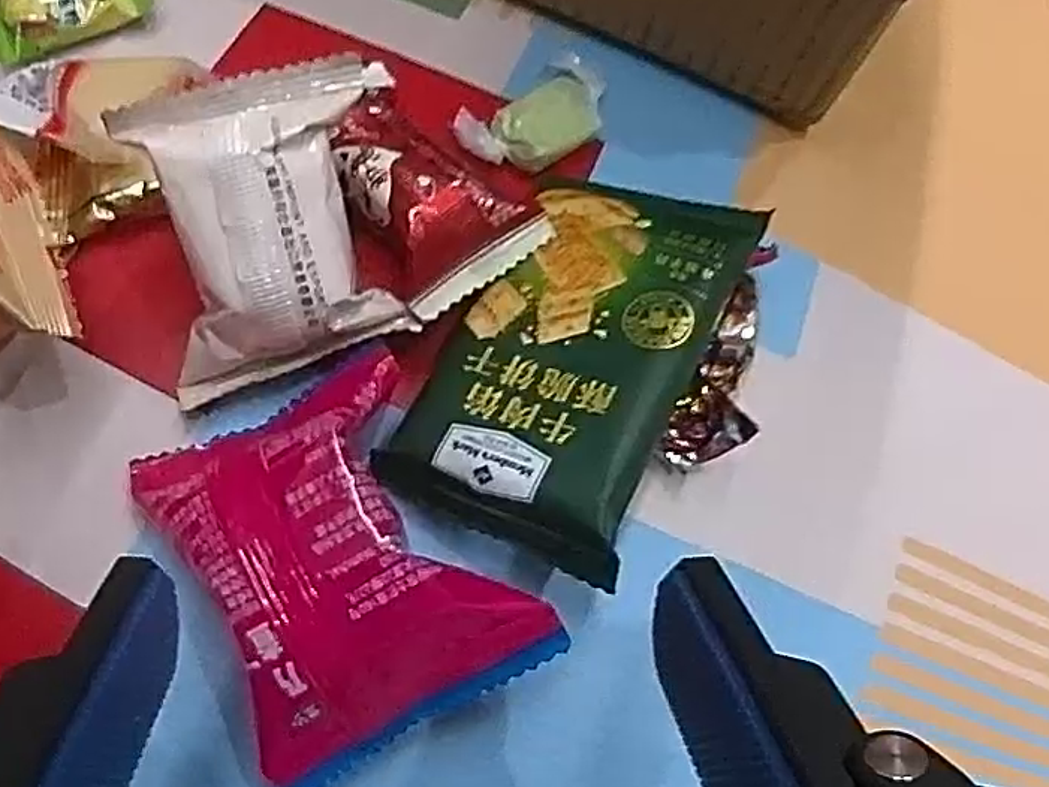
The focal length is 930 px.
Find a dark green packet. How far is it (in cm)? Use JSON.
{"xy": [531, 430], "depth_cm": 16.3}
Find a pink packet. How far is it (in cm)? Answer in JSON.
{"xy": [356, 639], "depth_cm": 14.0}
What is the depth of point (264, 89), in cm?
16.8
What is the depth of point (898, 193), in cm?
22.3
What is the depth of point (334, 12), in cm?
23.2
